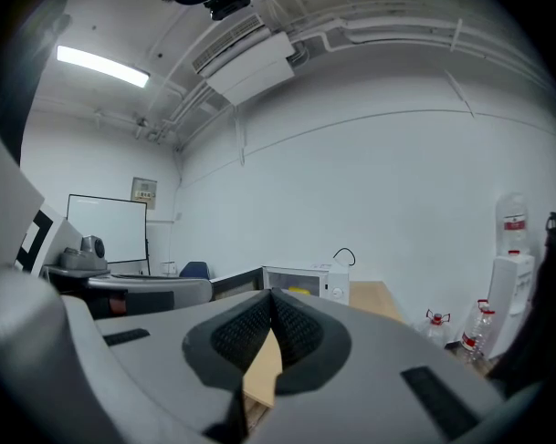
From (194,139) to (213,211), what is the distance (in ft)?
5.279

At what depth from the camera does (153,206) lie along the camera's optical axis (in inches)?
72.32

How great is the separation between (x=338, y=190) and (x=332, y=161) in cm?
24.9

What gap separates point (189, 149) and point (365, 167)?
2.871 meters

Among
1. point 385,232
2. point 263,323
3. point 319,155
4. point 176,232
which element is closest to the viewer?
point 263,323

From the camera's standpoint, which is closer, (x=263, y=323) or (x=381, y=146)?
(x=263, y=323)

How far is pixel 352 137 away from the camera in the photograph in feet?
3.148

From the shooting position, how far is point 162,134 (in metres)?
1.710

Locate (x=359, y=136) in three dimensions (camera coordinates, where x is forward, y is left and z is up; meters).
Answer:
(0.934, -0.675, 0.704)

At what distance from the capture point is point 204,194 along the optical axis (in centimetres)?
179.6

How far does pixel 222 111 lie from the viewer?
64.18 inches

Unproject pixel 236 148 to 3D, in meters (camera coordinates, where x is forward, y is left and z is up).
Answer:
(1.567, 0.528, 0.936)

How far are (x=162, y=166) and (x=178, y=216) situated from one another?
3.295 ft

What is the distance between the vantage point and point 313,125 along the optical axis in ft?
3.675

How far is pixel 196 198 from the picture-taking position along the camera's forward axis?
1.895 meters

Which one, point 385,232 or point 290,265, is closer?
point 290,265

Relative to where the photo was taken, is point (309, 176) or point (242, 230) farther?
point (242, 230)

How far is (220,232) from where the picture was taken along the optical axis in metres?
1.578

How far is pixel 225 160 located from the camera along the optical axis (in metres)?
1.636

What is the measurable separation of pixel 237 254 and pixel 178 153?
246.6 centimetres

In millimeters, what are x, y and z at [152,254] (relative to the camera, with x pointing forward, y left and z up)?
(1752, 2045, -552)

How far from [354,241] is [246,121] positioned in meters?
1.855

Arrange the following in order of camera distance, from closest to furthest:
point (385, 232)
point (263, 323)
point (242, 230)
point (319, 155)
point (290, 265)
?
point (263, 323)
point (290, 265)
point (385, 232)
point (319, 155)
point (242, 230)
